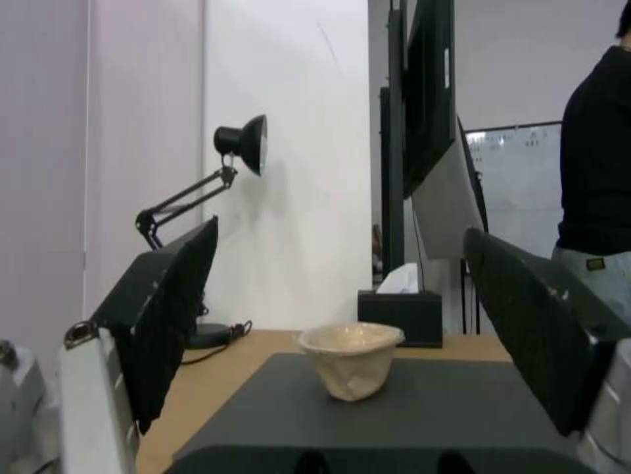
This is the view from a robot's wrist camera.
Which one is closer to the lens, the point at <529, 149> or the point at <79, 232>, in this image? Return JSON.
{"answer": "point at <79, 232>"}
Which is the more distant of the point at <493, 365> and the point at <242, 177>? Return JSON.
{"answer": "point at <242, 177>"}
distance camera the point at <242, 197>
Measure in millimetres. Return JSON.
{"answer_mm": 997}
